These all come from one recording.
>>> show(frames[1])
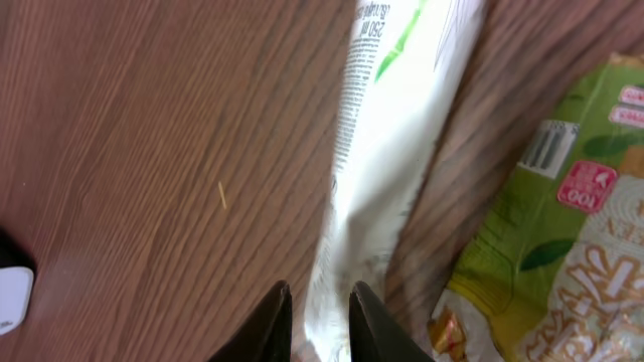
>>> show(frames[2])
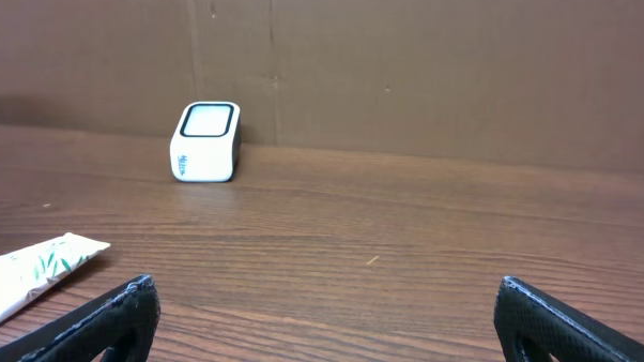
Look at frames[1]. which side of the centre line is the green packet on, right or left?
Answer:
Right.
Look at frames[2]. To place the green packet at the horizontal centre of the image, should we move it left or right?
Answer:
Right.
